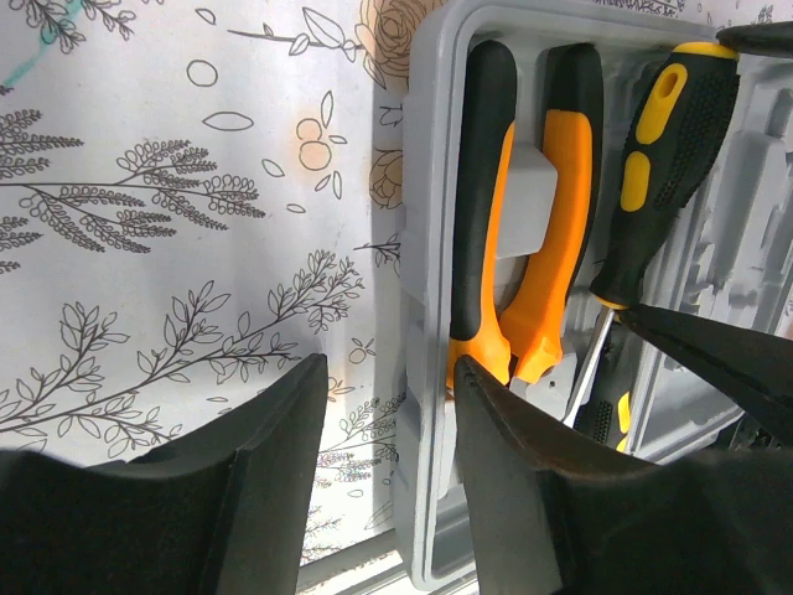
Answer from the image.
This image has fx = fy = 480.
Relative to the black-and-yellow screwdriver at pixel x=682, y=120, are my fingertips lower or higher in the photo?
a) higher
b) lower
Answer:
b)
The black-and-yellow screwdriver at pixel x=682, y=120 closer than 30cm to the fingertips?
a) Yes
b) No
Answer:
a)
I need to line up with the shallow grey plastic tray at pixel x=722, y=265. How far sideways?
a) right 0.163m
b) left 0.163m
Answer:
a)
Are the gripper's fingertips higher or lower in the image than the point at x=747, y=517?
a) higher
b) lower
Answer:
a)
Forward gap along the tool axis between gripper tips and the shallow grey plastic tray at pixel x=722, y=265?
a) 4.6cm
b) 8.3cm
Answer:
b)
